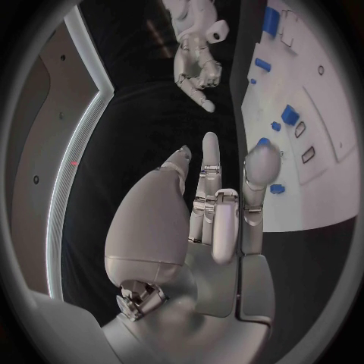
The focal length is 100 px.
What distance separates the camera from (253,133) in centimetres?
25.5

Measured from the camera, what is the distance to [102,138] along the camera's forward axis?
0.832 meters

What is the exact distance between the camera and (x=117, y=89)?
121.1 cm

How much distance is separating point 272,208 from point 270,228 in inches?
1.30

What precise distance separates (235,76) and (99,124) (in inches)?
57.14

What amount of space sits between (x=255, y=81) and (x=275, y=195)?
0.246 metres

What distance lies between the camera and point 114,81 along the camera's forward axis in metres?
1.093

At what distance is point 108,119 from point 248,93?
1355mm

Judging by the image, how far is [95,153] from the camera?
0.773 metres

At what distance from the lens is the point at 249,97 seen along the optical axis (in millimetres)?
268

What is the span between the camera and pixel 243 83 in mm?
298

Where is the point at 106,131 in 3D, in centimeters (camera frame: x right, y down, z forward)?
(-80.7, -42.5, 85.4)

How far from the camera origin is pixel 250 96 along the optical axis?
0.837ft

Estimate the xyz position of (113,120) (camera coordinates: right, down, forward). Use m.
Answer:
(-0.760, -0.532, 0.890)

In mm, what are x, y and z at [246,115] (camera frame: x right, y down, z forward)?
(229, -195, 306)

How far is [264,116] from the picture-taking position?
187mm

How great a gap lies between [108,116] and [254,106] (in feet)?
4.685
